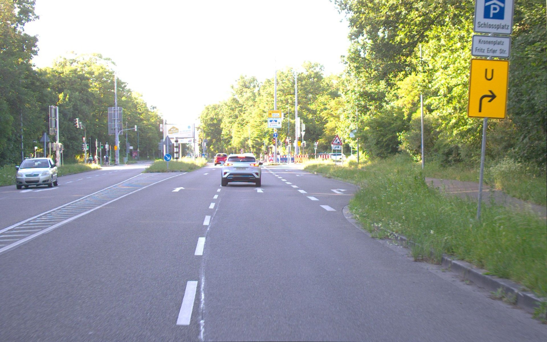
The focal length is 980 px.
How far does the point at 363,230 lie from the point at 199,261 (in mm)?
6649

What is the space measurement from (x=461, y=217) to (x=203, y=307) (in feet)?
18.7

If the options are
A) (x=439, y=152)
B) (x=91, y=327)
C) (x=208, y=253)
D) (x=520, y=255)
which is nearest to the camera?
(x=91, y=327)

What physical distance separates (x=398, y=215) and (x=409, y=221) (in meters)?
1.66

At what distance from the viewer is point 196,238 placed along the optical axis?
17.2 metres

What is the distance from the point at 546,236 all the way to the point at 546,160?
70.1 feet

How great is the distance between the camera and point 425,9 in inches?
1408

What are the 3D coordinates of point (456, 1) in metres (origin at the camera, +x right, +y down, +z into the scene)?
(6.06, -5.40, 31.92)

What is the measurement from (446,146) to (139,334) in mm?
48826

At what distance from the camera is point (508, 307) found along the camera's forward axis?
9.98m

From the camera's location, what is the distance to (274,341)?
7872 mm

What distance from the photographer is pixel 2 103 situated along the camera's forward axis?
75343mm

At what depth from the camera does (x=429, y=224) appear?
1596 centimetres

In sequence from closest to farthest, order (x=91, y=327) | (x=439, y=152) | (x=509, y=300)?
(x=91, y=327)
(x=509, y=300)
(x=439, y=152)

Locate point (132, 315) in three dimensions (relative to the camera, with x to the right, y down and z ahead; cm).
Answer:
(-128, 135, 897)

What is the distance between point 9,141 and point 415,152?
31916 mm

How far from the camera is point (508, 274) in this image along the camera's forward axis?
36.3 ft

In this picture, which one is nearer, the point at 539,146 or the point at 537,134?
the point at 539,146

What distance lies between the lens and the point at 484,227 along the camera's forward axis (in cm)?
1312

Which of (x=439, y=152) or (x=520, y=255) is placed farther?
(x=439, y=152)

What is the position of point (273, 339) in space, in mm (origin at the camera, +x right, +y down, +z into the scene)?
(11, 1397, 7980)

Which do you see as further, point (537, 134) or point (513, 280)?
point (537, 134)

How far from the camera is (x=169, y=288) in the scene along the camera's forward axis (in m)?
10.8
